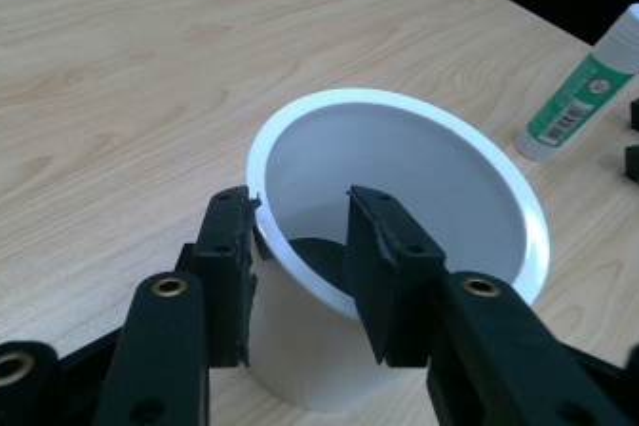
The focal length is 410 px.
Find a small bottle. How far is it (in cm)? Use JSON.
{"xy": [626, 48], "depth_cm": 21.3}
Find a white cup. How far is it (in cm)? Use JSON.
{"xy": [371, 137], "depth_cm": 15.0}
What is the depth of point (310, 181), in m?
0.165
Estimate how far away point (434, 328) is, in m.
0.071
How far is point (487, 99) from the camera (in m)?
0.311
